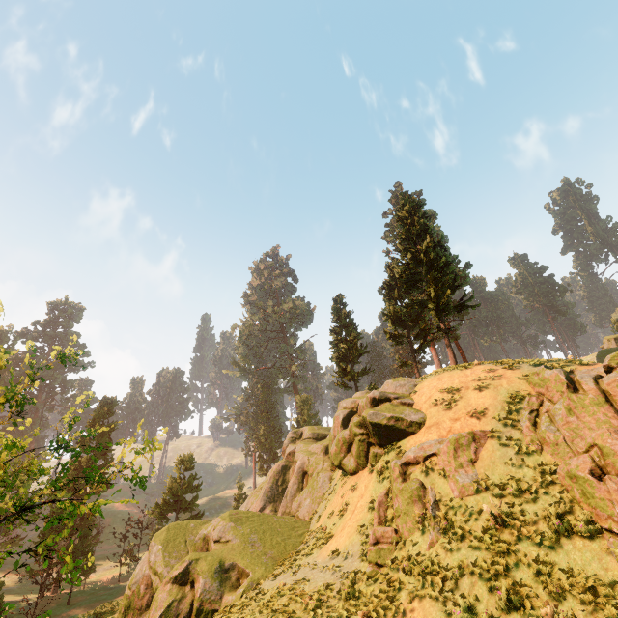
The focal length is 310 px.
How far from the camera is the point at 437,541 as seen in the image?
1043cm

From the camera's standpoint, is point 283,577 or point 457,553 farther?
point 283,577

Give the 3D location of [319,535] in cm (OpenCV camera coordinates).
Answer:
(53, 1183, 1614)

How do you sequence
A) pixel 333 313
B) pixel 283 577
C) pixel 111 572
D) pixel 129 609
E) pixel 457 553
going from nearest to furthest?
pixel 457 553 < pixel 283 577 < pixel 129 609 < pixel 333 313 < pixel 111 572

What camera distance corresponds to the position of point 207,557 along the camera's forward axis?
16.2m

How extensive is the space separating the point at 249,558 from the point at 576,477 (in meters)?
15.5

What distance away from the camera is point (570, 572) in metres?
7.64

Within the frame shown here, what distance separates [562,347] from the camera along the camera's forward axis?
7069cm

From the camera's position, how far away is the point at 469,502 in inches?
428

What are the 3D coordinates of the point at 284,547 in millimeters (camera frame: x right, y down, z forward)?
(-1397, 13505, 17531)

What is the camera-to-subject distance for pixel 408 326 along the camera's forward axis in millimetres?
35688

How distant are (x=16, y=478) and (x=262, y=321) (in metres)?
71.7

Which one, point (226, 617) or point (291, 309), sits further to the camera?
point (291, 309)

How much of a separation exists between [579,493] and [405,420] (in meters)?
7.19

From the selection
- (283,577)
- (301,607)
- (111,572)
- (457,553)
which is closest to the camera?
(457,553)

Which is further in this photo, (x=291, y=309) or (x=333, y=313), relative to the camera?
(x=291, y=309)

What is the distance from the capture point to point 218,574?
15414 mm

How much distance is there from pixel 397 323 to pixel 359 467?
18.9m

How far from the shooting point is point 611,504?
791 cm

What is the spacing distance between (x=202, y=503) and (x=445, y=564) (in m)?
77.9

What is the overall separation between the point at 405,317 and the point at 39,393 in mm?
85967

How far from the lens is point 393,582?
10.2m

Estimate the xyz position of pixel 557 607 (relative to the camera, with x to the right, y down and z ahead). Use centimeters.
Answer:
(580, 697, 720)
